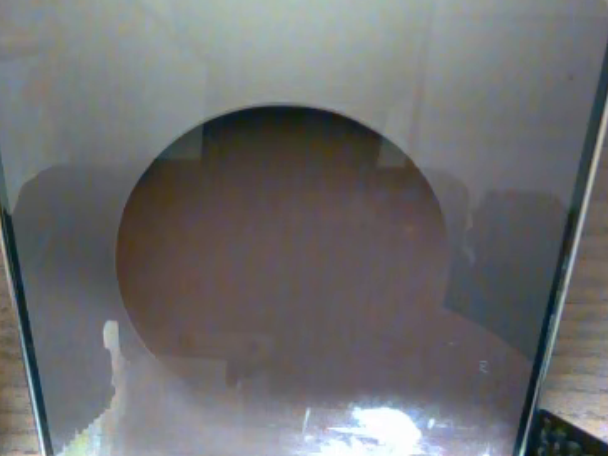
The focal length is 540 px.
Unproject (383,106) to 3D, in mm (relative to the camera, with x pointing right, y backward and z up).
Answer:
(10, -73, 16)

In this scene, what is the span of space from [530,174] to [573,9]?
0.021 metres

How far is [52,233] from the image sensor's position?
3.00 inches

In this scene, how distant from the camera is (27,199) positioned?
0.074m

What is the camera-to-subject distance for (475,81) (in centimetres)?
7.3

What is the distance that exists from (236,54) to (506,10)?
0.034 metres

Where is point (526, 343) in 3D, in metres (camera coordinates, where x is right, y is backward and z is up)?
(0.034, -0.087, -0.018)

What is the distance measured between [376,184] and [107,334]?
0.047 m

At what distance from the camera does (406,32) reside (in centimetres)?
7.0

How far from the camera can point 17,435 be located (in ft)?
0.301

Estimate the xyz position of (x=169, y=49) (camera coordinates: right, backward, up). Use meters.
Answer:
(-0.017, -0.069, 0.023)

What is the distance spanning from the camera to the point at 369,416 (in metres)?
0.089

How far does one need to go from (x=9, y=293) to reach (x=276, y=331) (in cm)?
4.3

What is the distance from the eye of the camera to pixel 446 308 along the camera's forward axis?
84 mm

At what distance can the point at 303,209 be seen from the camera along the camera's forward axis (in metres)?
0.077

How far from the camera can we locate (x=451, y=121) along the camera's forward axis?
0.245 ft
